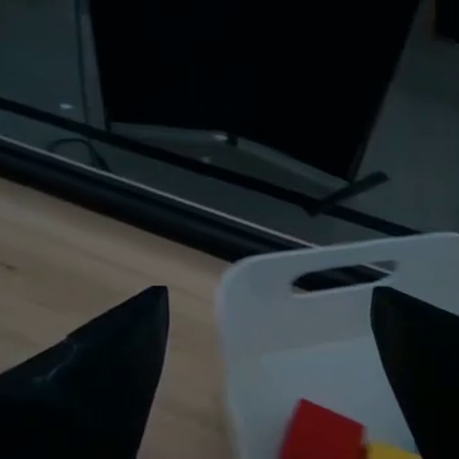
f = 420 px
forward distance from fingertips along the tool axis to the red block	36 mm
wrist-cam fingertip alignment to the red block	24 mm to the right, 83 mm down
